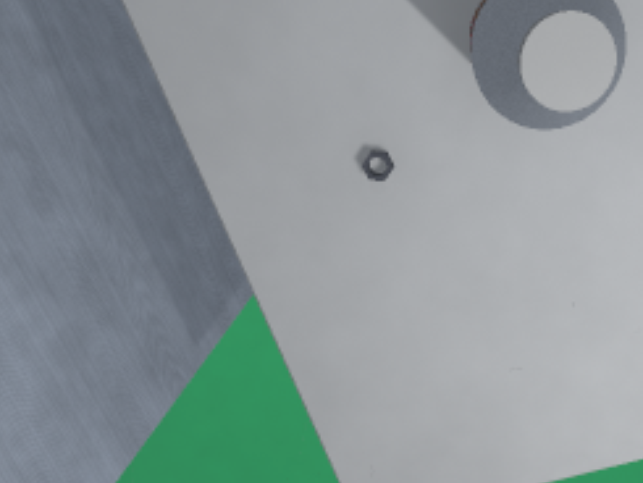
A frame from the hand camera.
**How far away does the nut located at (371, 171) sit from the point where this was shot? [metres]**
0.431

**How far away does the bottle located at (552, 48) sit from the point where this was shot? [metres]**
0.218

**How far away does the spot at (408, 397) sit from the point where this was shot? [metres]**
0.478

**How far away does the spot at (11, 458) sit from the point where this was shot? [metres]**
0.673

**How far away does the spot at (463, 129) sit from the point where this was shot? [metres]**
0.418

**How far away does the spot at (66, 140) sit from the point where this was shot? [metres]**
0.916

